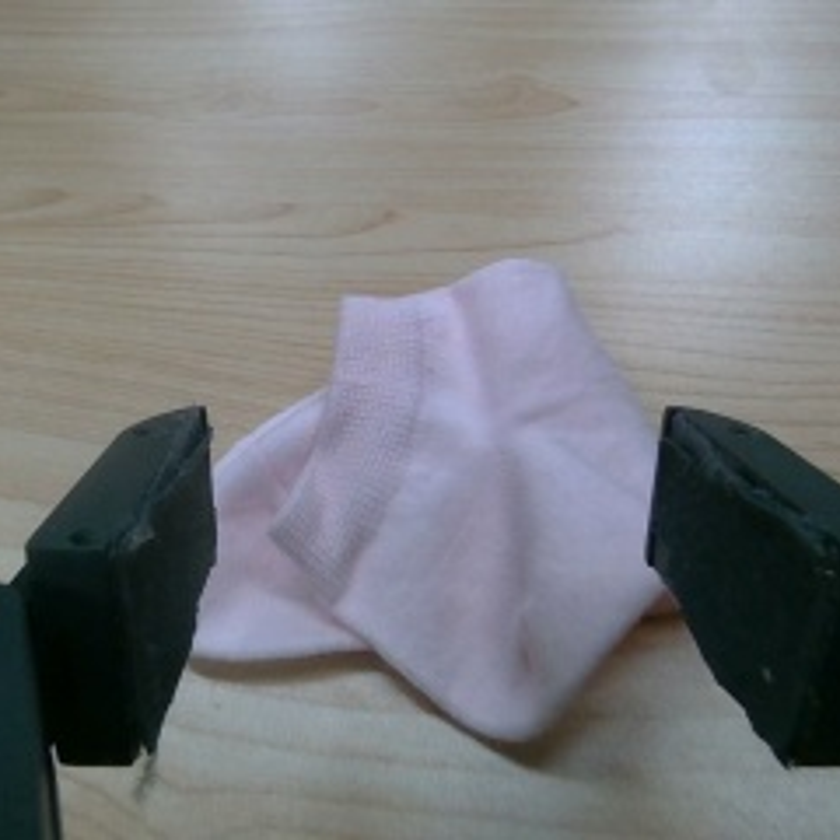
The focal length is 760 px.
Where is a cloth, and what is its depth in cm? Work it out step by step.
Location: (432, 498)
Endpoints: (400, 668), (513, 260)
Apparent size = sqrt((513 - 400)**2 + (668 - 260)**2) = 423 px
Actual size ~ 9.0 cm
Distance = focal length * actual size / apparent size = 760 * 9.0 / 423 = 16.2 cm
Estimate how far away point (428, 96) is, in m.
0.27
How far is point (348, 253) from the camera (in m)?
0.22
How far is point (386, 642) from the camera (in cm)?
14.1
